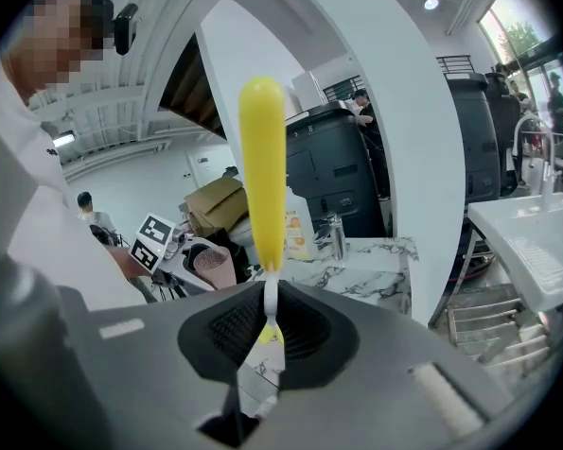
**Depth reading at the spot at [228, 189] in centimeters?**
Roughly 131 cm from the viewpoint.

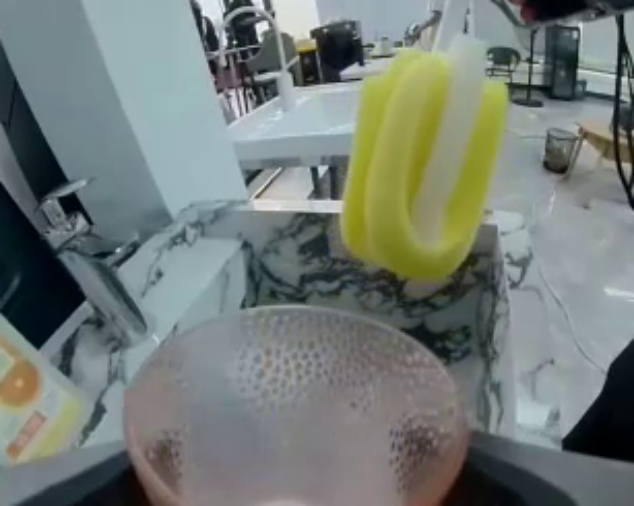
**Depth reading at the spot at [118, 381] in centimeters?**
Roughly 26 cm from the viewpoint.

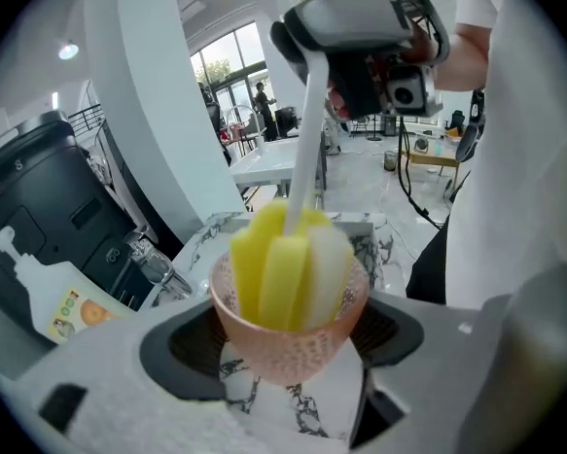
**Depth reading at the spot at [177, 164] in centimeters?**
Roughly 30 cm from the viewpoint.

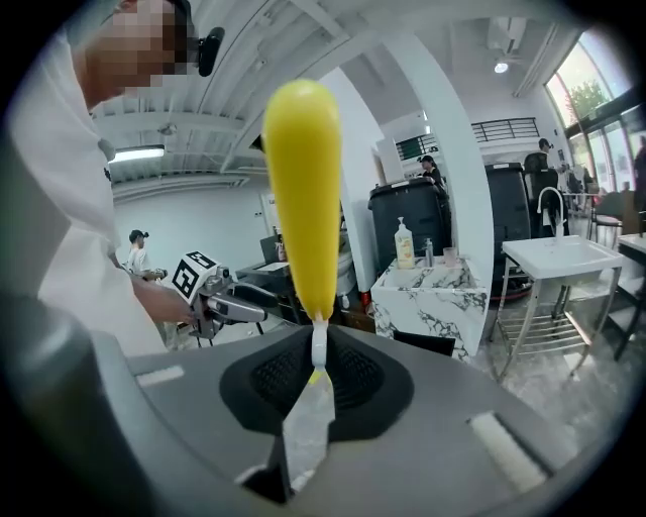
**Depth reading at the bottle seen at [404, 246] in centimeters?**
Roughly 84 cm from the viewpoint.

